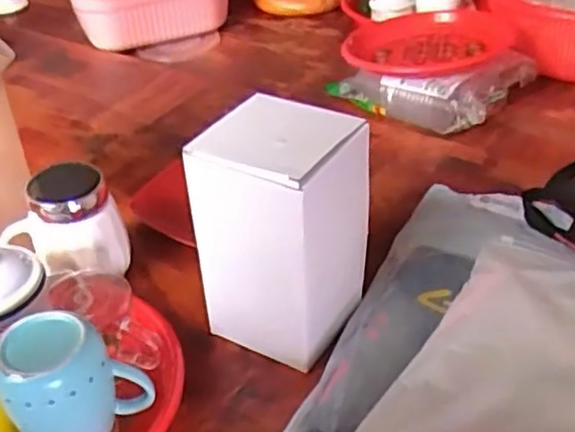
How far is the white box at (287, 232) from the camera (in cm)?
58.6
